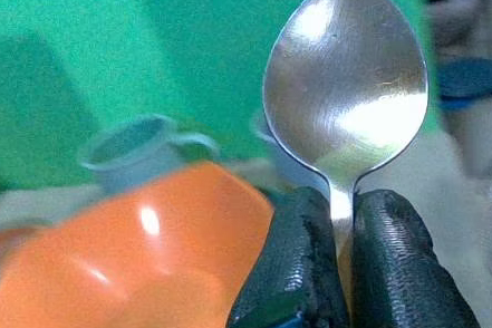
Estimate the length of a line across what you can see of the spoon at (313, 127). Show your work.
True span: about 3.6 cm
Edge pixels: (263, 108), (393, 158)
Span in pixels = sqrt((393 - 263)^2 + (158 - 108)^2) = 139 px
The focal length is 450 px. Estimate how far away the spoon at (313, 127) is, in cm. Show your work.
Distance from the camera = focal length * true span / span in pixels = 450 * 3.6 / 139 = 11.7 cm
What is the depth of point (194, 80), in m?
0.412
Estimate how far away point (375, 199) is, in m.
0.095
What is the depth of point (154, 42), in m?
0.400
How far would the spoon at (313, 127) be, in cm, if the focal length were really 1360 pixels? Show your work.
Distance from the camera = focal length * true span / span in pixels = 1360 * 3.6 / 139 = 35.2 cm
